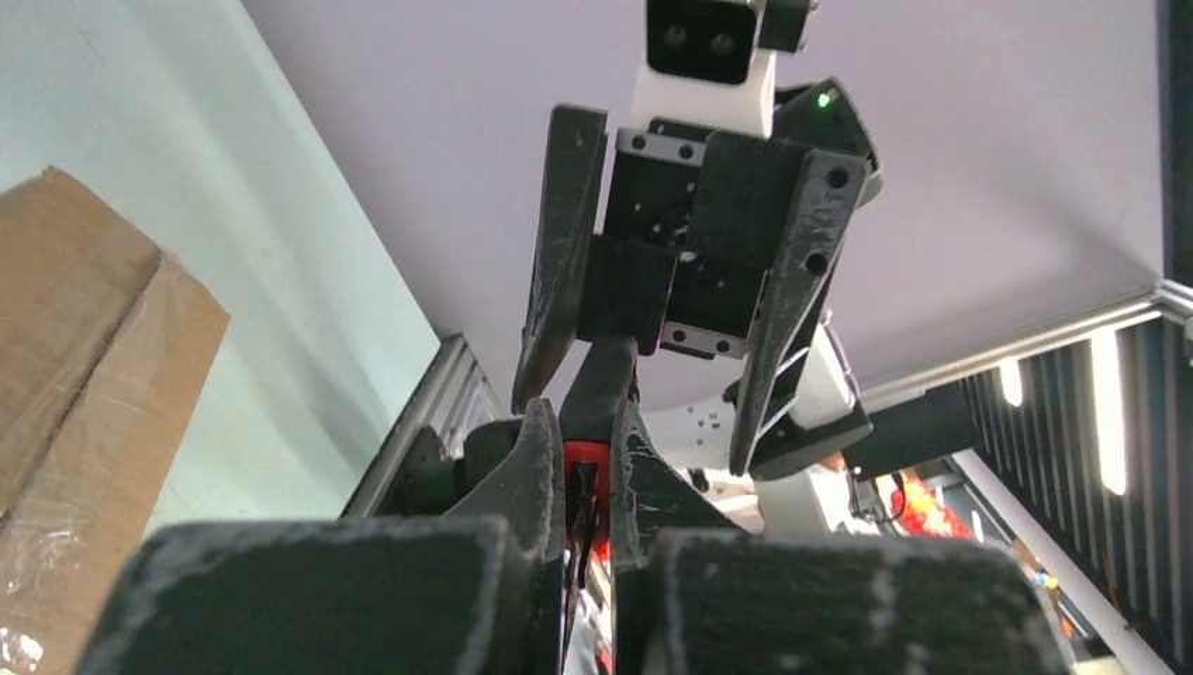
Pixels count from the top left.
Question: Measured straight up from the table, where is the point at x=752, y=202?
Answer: ~38.0 cm.

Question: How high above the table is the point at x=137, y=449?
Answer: ~12.5 cm.

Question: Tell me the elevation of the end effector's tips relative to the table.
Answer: ~31.5 cm.

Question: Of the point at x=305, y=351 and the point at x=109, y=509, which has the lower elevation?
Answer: The point at x=305, y=351.

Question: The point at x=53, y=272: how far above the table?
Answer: ~12.5 cm.

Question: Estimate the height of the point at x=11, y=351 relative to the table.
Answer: ~12.7 cm.

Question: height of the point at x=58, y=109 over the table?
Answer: ~0.0 cm.

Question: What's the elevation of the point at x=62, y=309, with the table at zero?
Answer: ~12.7 cm.

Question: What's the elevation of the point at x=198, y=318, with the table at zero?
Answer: ~12.7 cm.

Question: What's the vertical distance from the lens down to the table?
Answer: ~35.0 cm.

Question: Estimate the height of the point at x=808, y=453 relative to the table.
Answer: ~38.8 cm.

